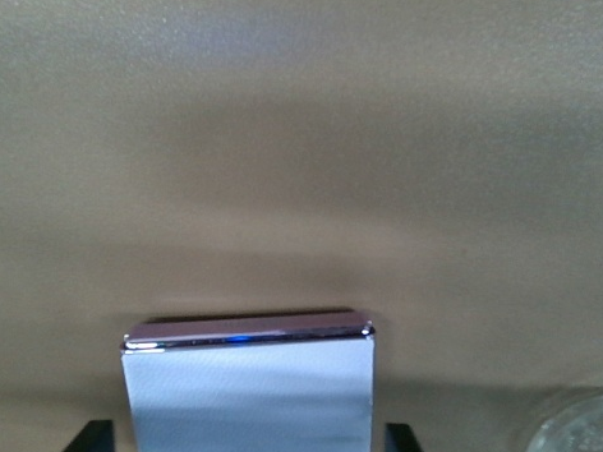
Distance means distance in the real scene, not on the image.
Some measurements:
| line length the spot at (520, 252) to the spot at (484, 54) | 2.3 inches |
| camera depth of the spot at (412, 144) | 5.5 inches |
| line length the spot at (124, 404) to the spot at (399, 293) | 3.9 inches |
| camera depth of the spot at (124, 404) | 6.4 inches |
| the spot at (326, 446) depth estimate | 5.9 inches |
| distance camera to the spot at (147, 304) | 6.0 inches |
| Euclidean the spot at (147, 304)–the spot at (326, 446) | 2.8 inches |
